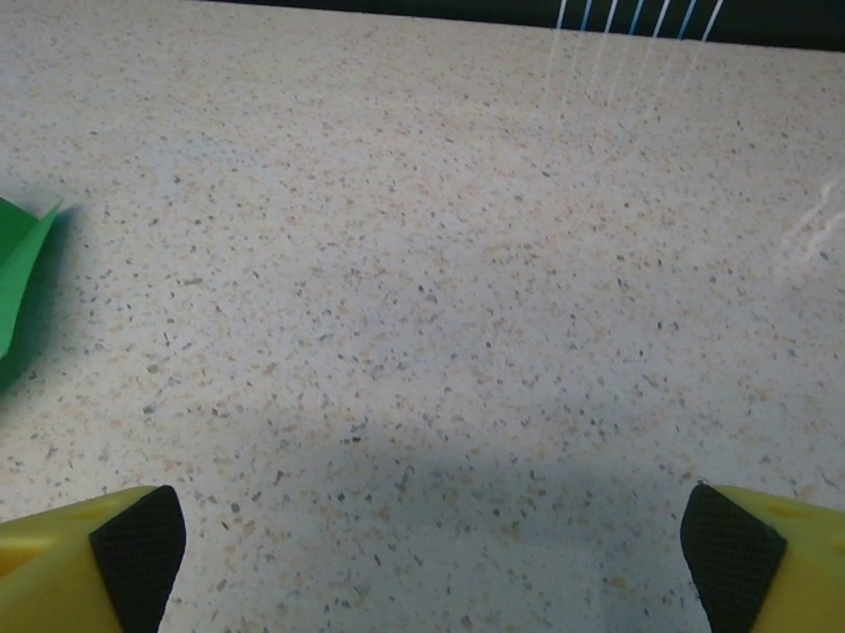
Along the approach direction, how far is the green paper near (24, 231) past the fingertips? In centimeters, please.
15.3 centimeters
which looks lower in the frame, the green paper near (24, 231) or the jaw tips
the jaw tips
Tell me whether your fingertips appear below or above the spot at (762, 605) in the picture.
above
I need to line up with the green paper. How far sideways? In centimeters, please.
18.0 centimeters left
